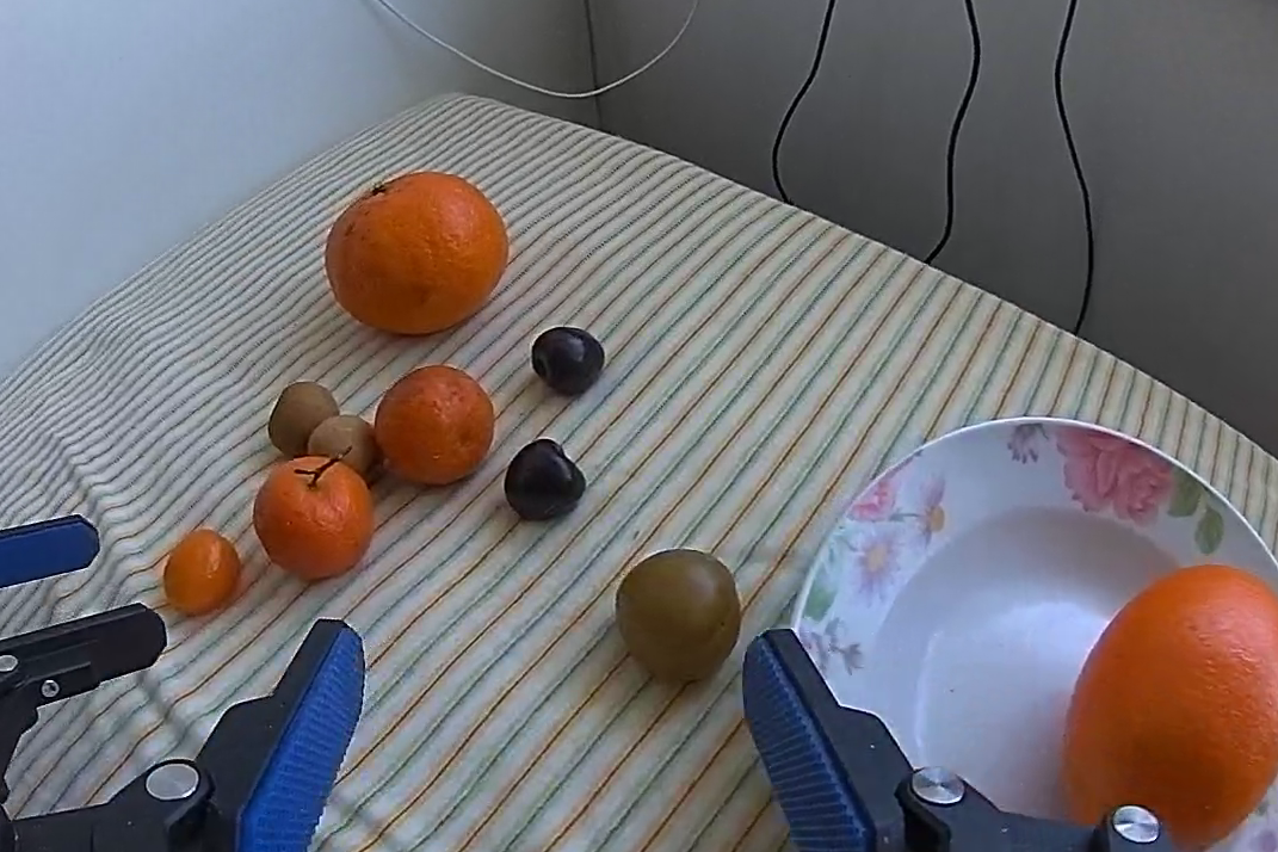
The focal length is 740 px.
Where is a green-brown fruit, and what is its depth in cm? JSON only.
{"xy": [678, 616], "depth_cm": 17.5}
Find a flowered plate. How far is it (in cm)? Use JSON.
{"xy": [958, 532], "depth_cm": 18.0}
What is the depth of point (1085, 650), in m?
0.163
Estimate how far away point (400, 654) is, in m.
0.199
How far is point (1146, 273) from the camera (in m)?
0.325
